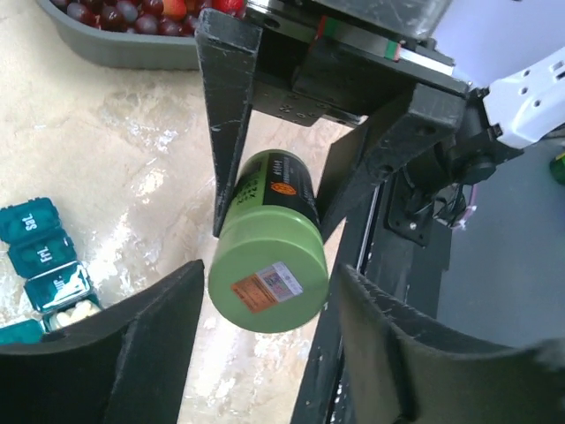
The approach-axis offset between the TCP and the fruit tray at (110,49) is 245 mm.
In camera coordinates, the green pill bottle at (267,278) has a depth of 139 mm.
